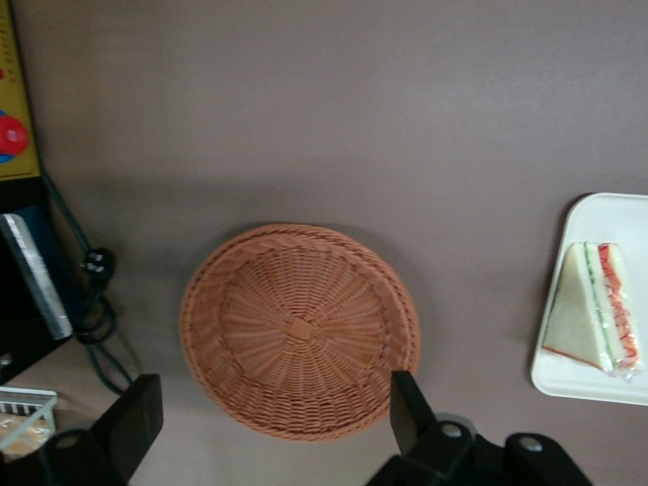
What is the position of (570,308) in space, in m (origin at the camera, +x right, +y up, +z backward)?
(0.278, -0.069, -0.444)

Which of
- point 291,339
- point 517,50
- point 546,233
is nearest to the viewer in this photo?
point 517,50

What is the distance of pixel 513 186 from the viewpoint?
451mm

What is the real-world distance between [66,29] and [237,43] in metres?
0.202

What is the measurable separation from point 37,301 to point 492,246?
526mm

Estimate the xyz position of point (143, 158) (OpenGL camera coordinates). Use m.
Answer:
(-0.227, 0.111, -0.484)

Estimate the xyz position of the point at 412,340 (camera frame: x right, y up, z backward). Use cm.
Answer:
(9.9, -10.7, -45.4)

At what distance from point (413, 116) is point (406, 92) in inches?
1.07

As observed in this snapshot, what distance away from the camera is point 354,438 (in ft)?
1.879

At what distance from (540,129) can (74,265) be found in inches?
23.92

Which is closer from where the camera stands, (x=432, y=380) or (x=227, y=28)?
(x=227, y=28)

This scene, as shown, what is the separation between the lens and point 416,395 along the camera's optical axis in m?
0.127

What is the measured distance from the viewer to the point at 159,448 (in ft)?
2.015

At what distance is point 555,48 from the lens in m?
0.407

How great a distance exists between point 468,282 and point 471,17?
29.7 centimetres

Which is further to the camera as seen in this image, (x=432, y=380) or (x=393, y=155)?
(x=432, y=380)

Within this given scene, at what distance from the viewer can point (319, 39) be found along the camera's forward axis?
427 millimetres

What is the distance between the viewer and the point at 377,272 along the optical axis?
0.432 meters

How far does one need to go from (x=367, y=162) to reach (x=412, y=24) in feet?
0.494

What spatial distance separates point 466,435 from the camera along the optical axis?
0.339ft

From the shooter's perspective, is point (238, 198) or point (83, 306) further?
point (83, 306)

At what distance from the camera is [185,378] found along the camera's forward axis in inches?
22.47

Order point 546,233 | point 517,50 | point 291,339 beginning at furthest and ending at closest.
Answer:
point 291,339 > point 546,233 > point 517,50
